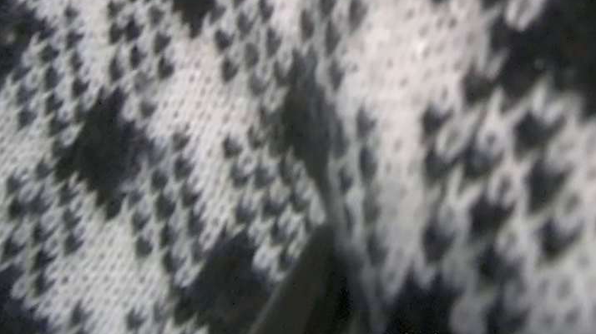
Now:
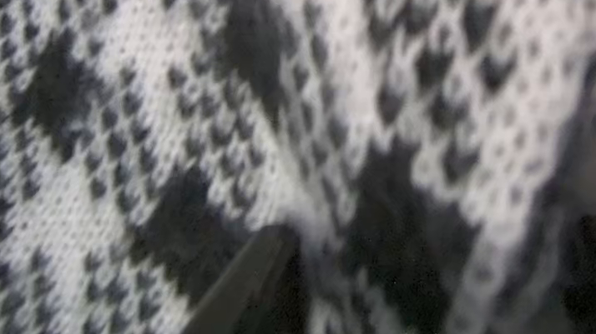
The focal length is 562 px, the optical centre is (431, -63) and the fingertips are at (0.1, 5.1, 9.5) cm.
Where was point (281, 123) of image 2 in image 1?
[339, 206]
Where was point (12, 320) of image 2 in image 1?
out of view
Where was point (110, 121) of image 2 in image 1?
[160, 182]
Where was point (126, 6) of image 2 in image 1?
[182, 73]
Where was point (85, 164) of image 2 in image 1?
[131, 223]
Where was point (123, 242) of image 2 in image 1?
[168, 302]
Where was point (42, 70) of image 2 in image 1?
[89, 126]
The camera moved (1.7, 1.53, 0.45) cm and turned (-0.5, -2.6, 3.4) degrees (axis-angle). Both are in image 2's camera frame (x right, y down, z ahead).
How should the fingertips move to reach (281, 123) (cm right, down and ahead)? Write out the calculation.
Same point in image 1: (339, 206)
Lens distortion: small
With the camera's turn undone = (339, 206) rotated by (0.5, 2.6, -3.4) degrees = (381, 203)
Parallax in x = 381 - 281 = 100 px
Pixels from centre = 381 - 431 = -50 px
Depth = (focal length * move right - pixels from centre * move ahead) / parallax = (562 * 1.7 - (-50) * 0.45) / 100 = (955.4 - (-22.5)) / 100 = 977.9 / 100 = 9.8 cm
Right of the camera ≈ -2.6 cm
Down from the camera ≈ 3.0 cm
From the fingertips = (right, down, depth) - fingertips = (-2.6, 3.0, 9.8) - (0.1, 5.1, 9.5) = (-2.7, -2.1, 0.3) cm
Between the fingers? maybe
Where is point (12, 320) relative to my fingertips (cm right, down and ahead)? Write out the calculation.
Same point in image 1: out of view, so can't triangulate
Estimated depth ≈ 12.7 cm
Right of the camera ≈ -9.5 cm
Down from the camera ≈ 8.1 cm
From the fingertips = (right, down, depth) - fingertips = (-9.5, 8.1, 12.7) - (0.1, 5.1, 9.5) = (-9.6, 3.0, 3.2) cm
Between the fingers? no
